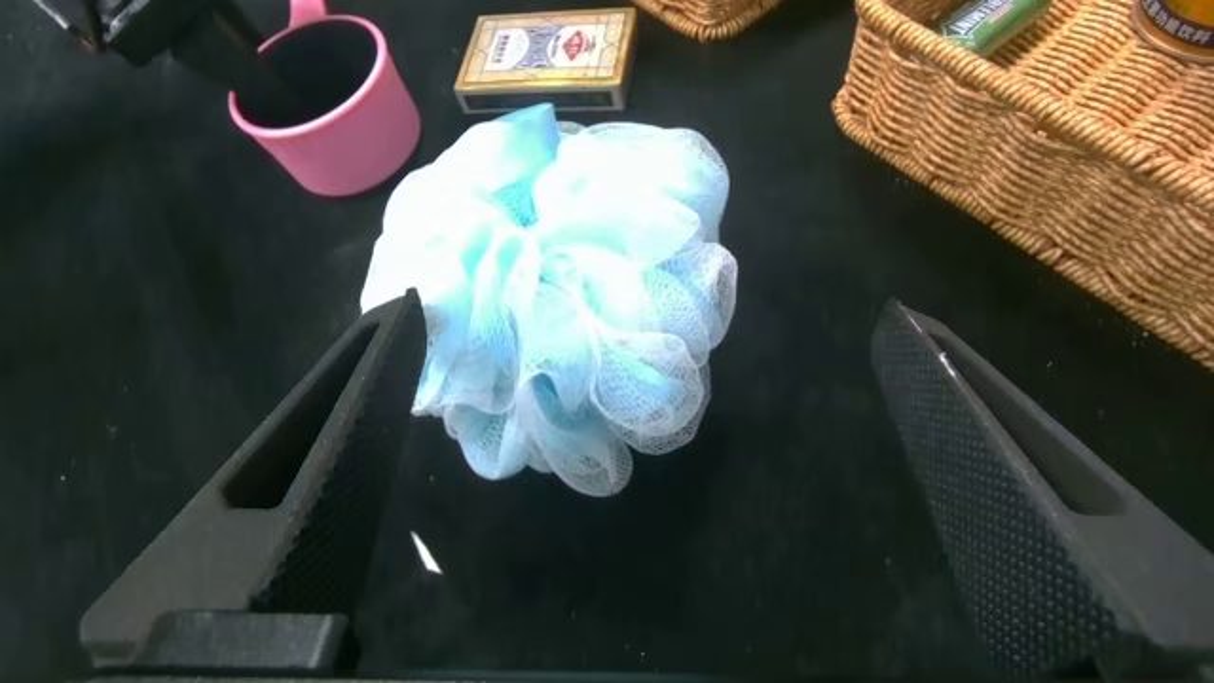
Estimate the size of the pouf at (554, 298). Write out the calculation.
Physical span ≈ 12.2 cm
Endpoints: (370, 266), (727, 328)
Apparent span = sqrt((727 - 370)^2 + (328 - 266)^2) = 362 px
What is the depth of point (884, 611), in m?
0.215
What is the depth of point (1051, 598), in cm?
7.2
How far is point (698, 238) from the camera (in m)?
0.209
